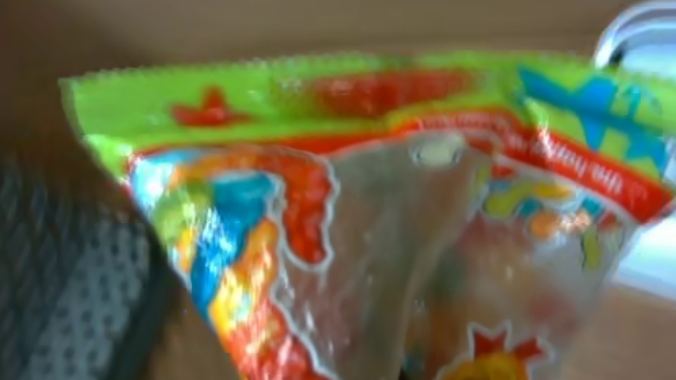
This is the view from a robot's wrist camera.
### Report the depth value at the spot at <45, 269>. Give it in metres. Just the number.
0.391

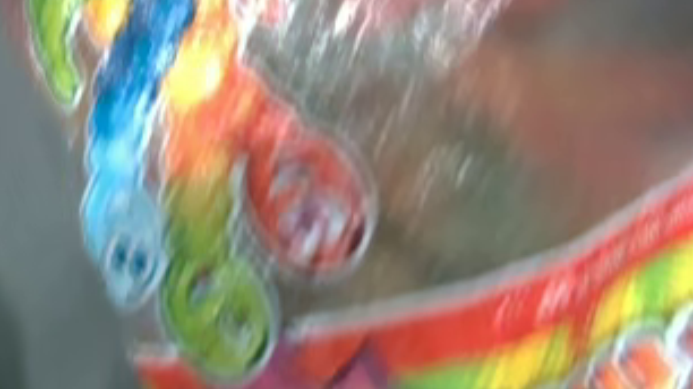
### Report the depth value at the sour gummy bag at <388, 118>. Give it in metres. Just the number.
0.109

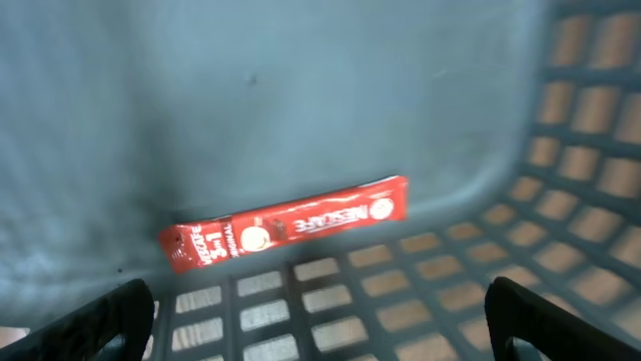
### Report the depth value at the sachet at <285, 223>. Give it in metres. Just the number.
0.203

